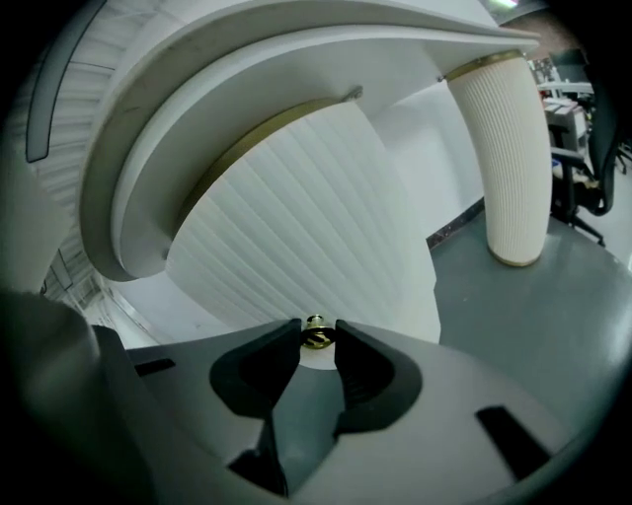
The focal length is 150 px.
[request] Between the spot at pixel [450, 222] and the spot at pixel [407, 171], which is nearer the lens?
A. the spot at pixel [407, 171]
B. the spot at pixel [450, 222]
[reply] A
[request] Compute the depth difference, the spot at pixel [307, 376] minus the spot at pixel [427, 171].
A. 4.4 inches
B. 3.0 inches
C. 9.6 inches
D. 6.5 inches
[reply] D
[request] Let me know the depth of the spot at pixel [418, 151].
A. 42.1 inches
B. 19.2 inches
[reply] B
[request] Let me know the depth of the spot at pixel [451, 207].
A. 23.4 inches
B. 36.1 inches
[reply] A
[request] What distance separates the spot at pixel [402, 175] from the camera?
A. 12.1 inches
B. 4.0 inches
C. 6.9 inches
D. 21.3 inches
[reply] D
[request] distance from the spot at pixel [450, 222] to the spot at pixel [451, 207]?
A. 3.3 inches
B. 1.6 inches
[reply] A
